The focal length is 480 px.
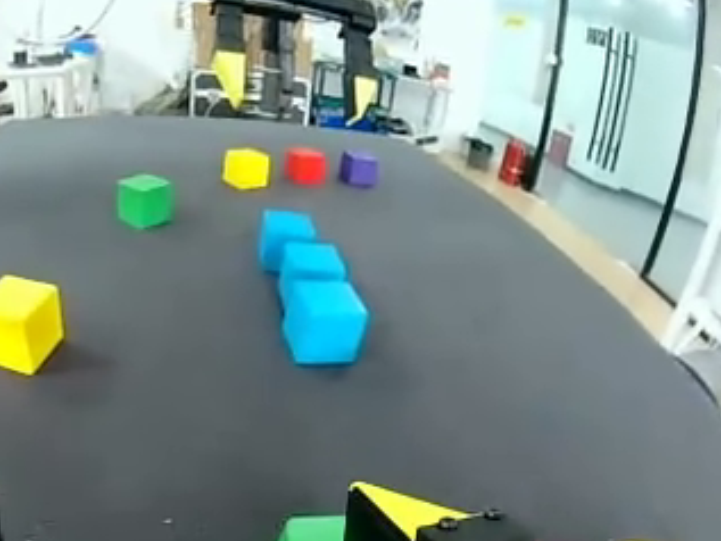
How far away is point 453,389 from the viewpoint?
0.785 ft

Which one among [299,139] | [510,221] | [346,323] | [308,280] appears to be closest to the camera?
[346,323]

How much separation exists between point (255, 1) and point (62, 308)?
0.895 feet

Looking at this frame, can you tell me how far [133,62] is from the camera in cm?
357.0

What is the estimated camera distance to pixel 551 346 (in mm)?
310

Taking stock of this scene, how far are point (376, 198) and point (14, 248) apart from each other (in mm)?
340

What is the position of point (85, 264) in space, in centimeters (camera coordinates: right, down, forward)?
(-16.4, -0.6, 25.5)

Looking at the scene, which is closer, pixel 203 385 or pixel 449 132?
pixel 203 385

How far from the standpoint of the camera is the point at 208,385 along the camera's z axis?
0.195 meters

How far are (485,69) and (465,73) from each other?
28.5 cm

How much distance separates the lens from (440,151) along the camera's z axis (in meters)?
5.015

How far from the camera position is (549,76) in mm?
4275

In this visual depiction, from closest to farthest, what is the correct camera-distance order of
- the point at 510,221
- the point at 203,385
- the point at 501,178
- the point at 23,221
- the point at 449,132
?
the point at 203,385, the point at 23,221, the point at 510,221, the point at 501,178, the point at 449,132

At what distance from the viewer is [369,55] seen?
36.8cm

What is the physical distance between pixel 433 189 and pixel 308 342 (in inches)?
15.60

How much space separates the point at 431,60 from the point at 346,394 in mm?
5168

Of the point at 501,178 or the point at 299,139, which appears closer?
the point at 299,139

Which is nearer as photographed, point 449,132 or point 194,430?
point 194,430

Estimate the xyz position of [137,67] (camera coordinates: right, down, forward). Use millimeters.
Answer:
(-1780, -1837, 3602)

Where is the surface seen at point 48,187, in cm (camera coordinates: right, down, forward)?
(-26.6, -8.1, 35.4)

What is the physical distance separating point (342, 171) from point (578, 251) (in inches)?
128.44

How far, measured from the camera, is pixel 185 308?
0.796ft

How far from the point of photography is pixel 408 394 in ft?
0.743
